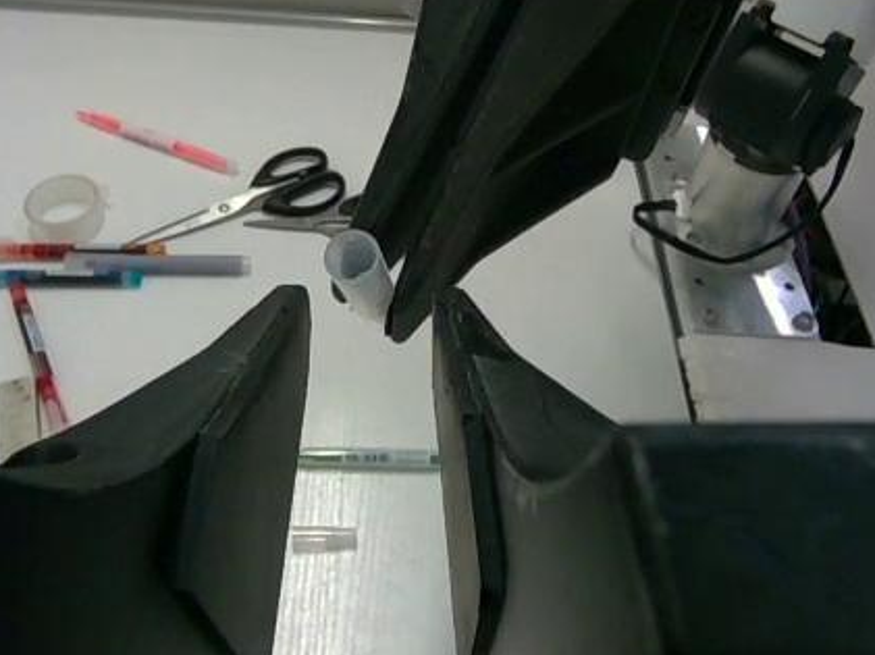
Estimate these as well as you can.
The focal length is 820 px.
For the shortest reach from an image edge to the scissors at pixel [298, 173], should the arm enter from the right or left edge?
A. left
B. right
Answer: A
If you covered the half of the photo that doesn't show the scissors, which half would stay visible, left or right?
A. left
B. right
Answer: A
